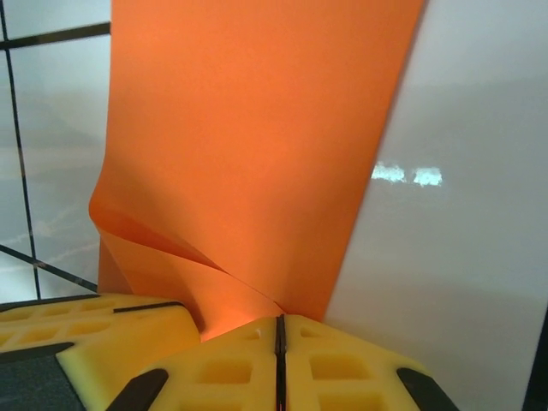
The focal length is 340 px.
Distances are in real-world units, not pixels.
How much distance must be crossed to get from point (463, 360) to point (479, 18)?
70 mm

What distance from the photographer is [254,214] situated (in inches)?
3.77

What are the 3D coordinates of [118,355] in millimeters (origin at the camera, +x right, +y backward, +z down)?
(-41, -88, 38)

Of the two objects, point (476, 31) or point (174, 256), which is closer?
point (476, 31)

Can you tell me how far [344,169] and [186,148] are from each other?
5.0cm

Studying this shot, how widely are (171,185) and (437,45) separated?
82mm

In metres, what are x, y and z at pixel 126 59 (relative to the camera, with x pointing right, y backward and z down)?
(-0.048, -0.110, -0.049)

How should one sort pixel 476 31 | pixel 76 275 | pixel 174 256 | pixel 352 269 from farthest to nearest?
pixel 76 275, pixel 174 256, pixel 352 269, pixel 476 31

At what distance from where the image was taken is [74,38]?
12.2 cm

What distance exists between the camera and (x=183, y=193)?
4.23 inches

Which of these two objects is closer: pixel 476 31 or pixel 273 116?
pixel 476 31

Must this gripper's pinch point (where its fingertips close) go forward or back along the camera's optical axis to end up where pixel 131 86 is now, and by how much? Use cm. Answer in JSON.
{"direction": "forward", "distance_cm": 1.8}

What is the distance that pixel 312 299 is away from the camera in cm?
9.1

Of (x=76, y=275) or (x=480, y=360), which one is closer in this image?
(x=480, y=360)

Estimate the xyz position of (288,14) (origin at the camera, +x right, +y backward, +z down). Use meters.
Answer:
(0.003, -0.080, -0.046)

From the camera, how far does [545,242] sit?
2.51 inches

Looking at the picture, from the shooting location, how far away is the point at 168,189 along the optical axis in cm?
11.0

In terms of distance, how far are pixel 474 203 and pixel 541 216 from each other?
1.1 centimetres

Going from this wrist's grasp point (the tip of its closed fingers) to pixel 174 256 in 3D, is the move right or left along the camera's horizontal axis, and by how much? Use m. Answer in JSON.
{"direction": "left", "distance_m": 0.036}

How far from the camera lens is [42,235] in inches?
6.28

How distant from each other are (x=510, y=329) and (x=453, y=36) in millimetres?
60

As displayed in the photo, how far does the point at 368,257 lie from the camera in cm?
8.1

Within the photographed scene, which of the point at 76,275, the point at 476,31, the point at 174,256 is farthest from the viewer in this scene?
the point at 76,275

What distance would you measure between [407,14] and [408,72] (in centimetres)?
1.1

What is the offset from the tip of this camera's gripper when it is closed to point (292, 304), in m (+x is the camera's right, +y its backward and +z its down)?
(0.003, -0.002, -0.008)

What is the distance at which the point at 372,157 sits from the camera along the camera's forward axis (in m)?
0.077

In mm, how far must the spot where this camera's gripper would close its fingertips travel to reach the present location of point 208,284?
30
